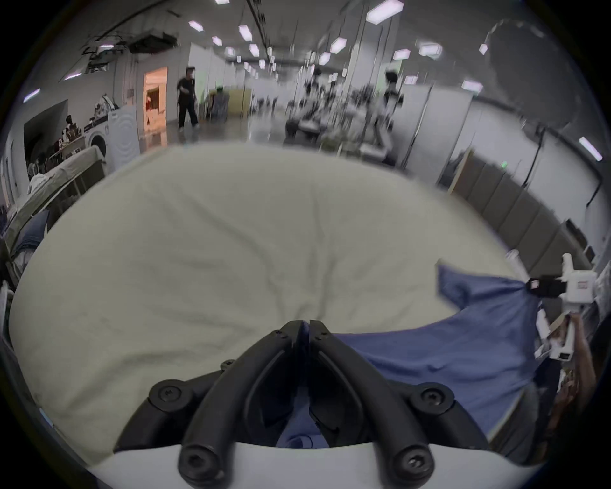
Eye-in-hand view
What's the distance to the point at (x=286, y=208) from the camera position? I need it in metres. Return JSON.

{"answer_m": 0.408}

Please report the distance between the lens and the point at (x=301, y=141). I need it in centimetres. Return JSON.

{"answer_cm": 326.2}

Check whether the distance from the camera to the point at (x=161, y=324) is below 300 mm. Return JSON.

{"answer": true}

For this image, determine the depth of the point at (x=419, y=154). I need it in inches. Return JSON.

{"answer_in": 99.1}

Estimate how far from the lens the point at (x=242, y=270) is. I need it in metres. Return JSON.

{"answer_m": 0.258}

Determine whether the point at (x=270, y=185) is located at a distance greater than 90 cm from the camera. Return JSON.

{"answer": false}

